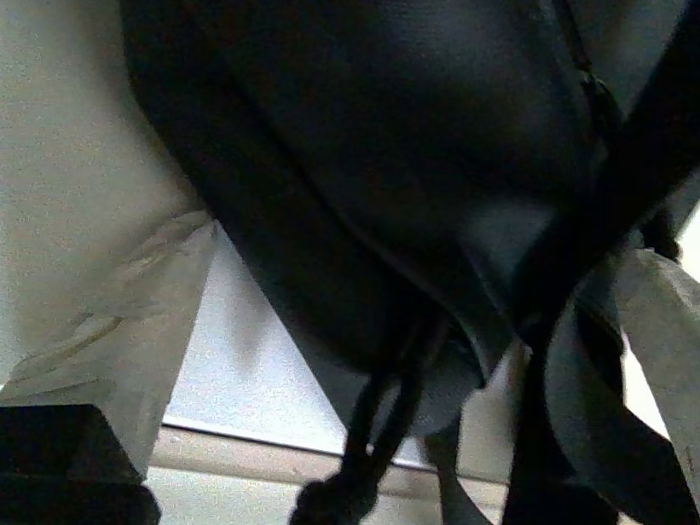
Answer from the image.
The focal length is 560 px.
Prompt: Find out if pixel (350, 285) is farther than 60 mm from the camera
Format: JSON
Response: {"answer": true}

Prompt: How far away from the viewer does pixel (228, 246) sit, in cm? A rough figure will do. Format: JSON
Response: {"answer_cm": 13}

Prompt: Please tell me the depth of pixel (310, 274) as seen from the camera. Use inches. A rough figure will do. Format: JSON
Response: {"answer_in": 5}

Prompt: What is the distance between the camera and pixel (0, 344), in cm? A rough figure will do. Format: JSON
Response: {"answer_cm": 12}

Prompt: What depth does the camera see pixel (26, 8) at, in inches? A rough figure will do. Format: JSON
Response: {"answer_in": 5}

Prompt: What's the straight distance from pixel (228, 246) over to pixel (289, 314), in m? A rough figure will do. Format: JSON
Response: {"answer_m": 0.02}

